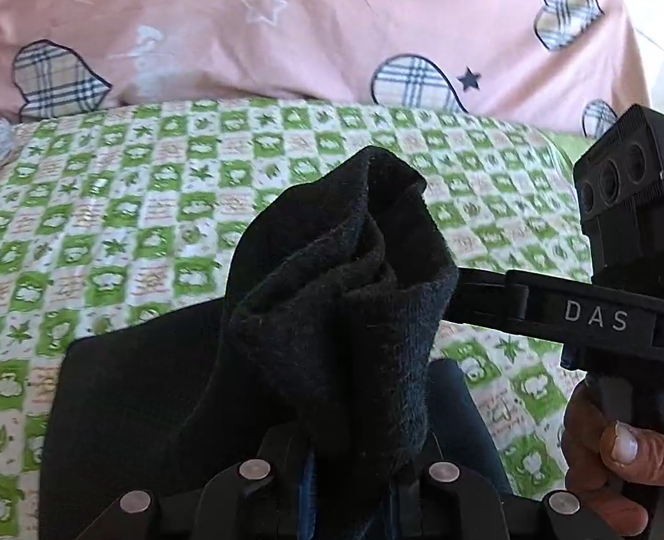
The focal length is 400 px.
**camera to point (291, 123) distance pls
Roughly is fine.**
~19 in

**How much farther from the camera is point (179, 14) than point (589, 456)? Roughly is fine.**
~11 in

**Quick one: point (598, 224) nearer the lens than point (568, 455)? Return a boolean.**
false

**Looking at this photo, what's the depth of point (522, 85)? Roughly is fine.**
~24 in

